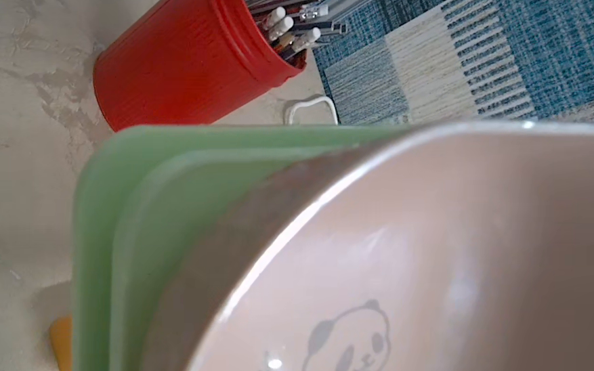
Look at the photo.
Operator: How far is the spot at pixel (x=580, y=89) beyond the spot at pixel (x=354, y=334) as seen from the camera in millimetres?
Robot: The spot at pixel (x=580, y=89) sits 660 mm further back.
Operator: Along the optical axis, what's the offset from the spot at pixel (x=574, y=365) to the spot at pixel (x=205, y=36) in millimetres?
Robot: It's 190 mm farther away.
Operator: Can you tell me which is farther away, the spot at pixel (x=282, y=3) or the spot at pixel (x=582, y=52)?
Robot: It would be the spot at pixel (x=582, y=52).
